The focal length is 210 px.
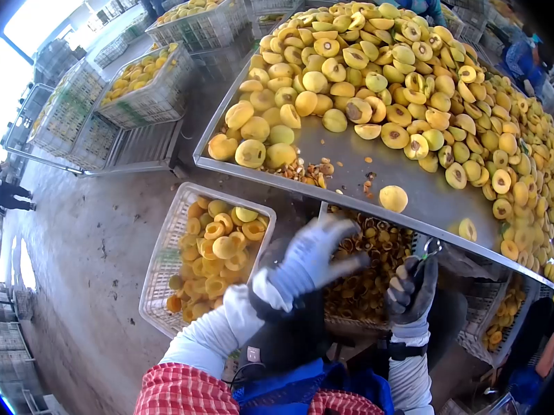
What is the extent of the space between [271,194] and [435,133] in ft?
2.26

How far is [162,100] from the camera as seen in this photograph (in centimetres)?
76.6

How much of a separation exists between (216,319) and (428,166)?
58.0cm

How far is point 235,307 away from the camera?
289 millimetres

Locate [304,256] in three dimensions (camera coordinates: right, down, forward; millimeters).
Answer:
(40, 70, 300)

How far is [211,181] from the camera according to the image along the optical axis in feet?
3.15

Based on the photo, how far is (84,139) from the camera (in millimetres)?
767

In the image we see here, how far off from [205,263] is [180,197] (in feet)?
0.81

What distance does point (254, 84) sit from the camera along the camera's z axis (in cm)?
51.6

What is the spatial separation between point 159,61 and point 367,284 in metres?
1.25

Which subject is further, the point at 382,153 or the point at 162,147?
the point at 162,147

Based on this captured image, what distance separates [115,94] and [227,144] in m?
0.91

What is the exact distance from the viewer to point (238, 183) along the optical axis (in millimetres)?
925

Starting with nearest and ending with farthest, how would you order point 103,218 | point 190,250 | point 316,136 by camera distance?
point 316,136 → point 190,250 → point 103,218

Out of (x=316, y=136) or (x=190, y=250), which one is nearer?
(x=316, y=136)

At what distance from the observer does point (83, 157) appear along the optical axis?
31.64 inches

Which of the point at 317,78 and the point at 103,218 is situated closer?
the point at 317,78

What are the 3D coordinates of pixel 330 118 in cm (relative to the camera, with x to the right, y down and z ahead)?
(13.5, -22.3, 49.0)

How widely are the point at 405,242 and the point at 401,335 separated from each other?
43.7 centimetres

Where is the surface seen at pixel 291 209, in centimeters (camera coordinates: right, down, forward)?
(6.2, 0.7, 92.1)

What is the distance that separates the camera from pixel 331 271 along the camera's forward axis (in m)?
0.29

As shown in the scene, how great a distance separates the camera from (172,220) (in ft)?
2.22

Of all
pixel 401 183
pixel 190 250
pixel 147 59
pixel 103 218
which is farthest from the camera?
pixel 103 218
